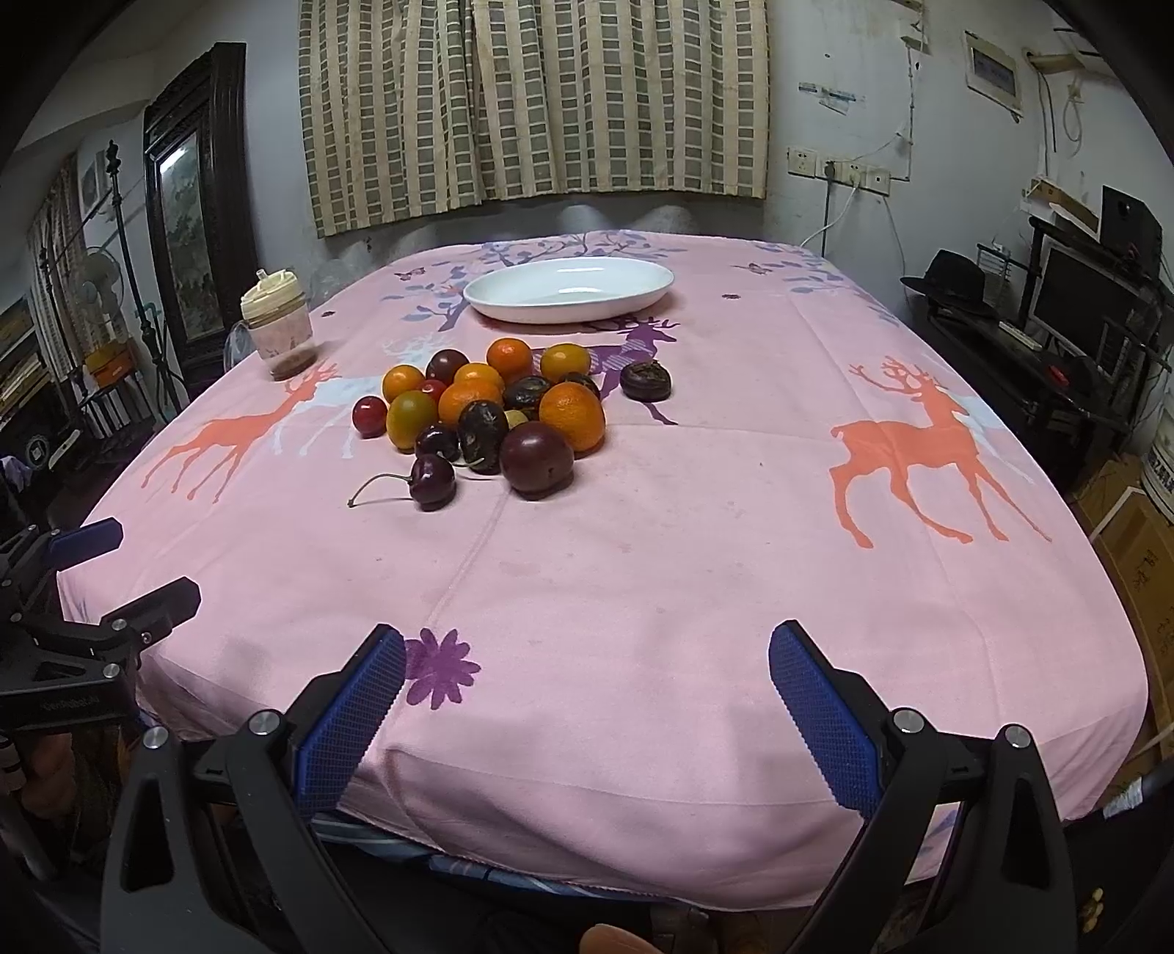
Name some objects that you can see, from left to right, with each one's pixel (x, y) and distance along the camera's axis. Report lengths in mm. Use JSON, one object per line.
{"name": "red cherry tomato", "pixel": [370, 412], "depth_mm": 311}
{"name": "orange tangerine", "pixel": [457, 396], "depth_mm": 289}
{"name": "orange tangerine", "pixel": [571, 409], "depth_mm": 265}
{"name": "white oval plate", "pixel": [573, 290], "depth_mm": 556}

